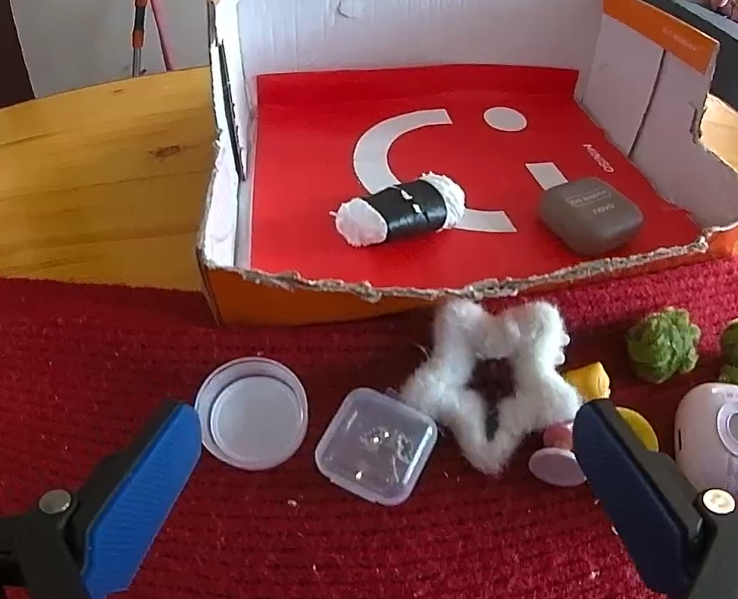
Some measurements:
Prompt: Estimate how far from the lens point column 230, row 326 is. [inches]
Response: That's 7.1 inches.

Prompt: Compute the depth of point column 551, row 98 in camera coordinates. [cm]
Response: That's 33.3 centimetres.

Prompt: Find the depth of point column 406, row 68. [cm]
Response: Its depth is about 30.9 centimetres.

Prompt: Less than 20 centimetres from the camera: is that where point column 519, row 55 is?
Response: no

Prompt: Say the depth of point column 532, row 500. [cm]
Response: The depth is 14.4 centimetres.

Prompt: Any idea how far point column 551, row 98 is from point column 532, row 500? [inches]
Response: Straight line: 12.4 inches.

